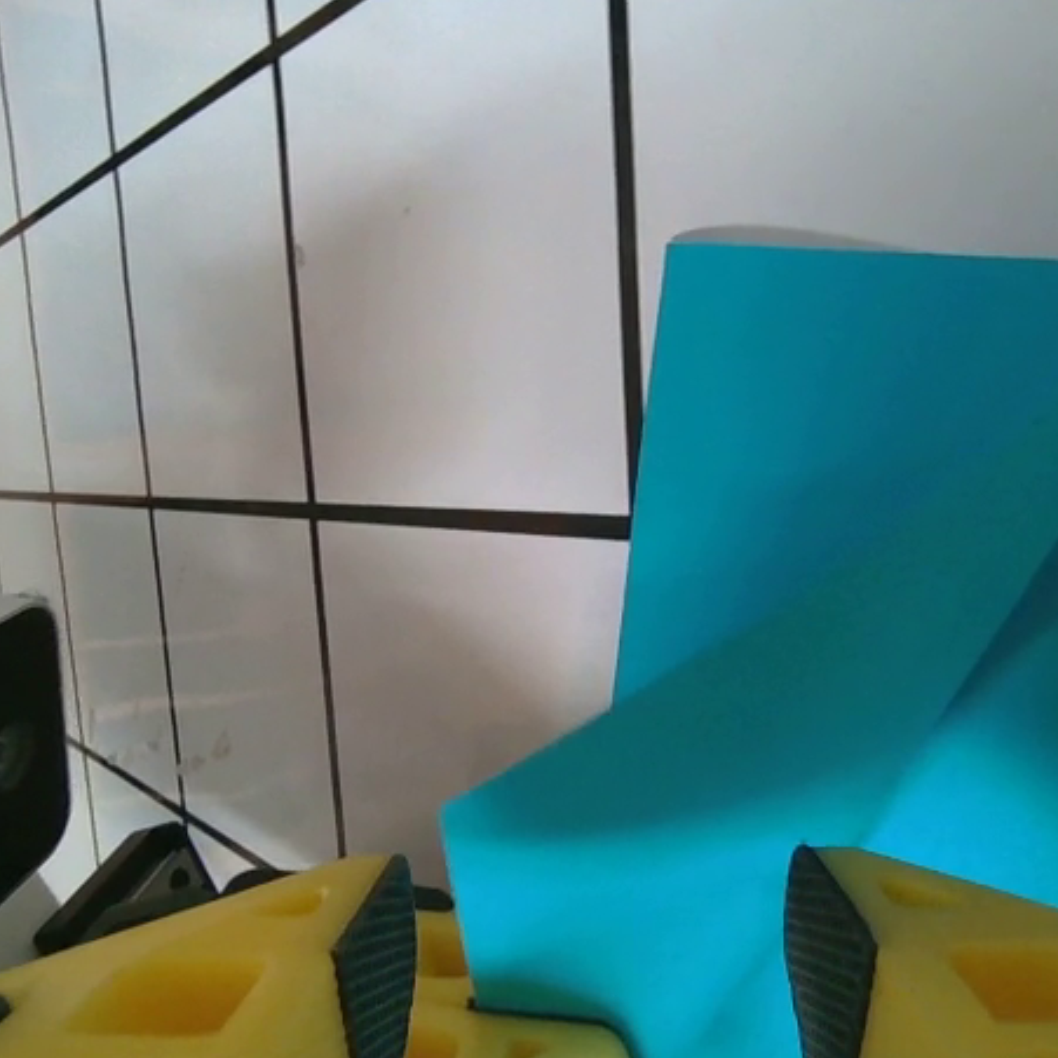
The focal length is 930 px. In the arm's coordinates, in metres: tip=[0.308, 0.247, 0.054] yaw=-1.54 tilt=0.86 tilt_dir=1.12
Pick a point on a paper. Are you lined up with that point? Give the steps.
Paper: pixel (880, 435)
Where the gripper would land if it went straight down: (766, 819)
Error right in the picture ≈ 0.006 m
Error up in the picture ≈ 0.047 m
Picture right, in the arm's axes = (cos(yaw), sin(yaw)) = (cos(-1.54), sin(-1.54)) = (0.031, -1.000)
Picture up, in the arm's axes = (-sin(yaw), cos(yaw)) = (1.000, 0.031)
Move = error right * picture right + error up * picture up = 0.006 * (0.031, -1.000) + 0.047 * (1.000, 0.031) = (0.047, -0.005) m
Goal = tip + move = (0.308, 0.247) + (0.047, -0.005) = (0.355, 0.242) m
Length of the move = sqrt(0.047^2 + (-0.005)^2) = 0.047 m
Lined up (within 0.02 m)? 0.047 >= 0.02, so no
